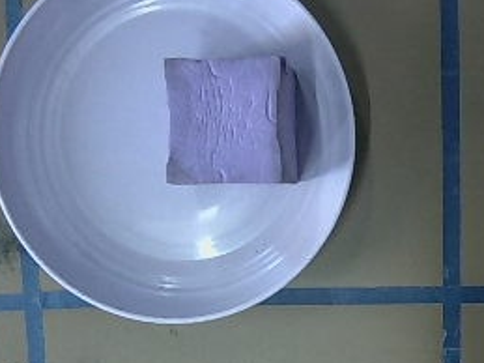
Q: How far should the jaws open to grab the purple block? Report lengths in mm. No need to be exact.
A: 60 mm.
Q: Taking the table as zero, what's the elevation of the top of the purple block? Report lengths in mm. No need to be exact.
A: 63 mm.
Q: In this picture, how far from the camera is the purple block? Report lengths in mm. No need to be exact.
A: 417 mm.
